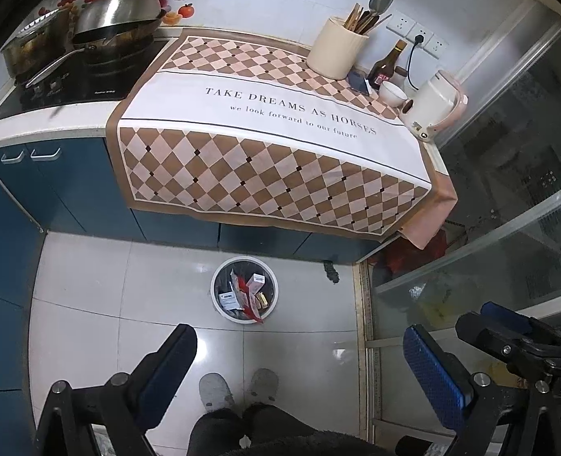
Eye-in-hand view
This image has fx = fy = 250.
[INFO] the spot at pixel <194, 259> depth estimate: 104 cm
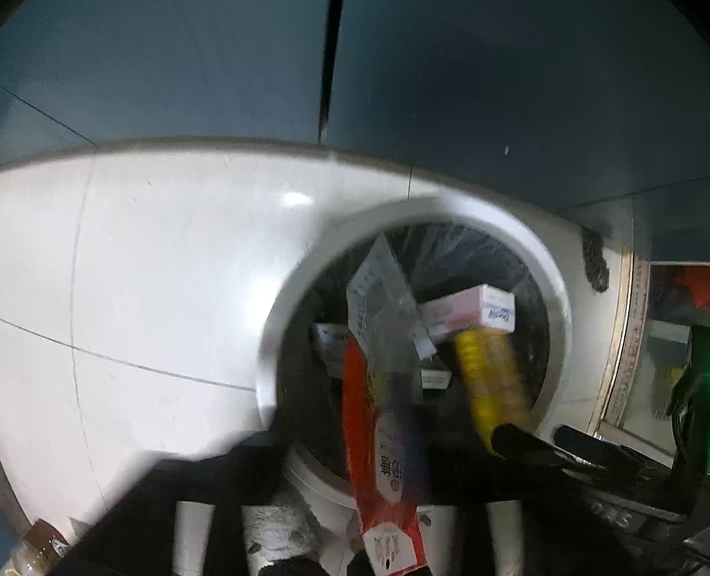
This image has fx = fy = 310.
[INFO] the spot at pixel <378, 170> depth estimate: 42 cm
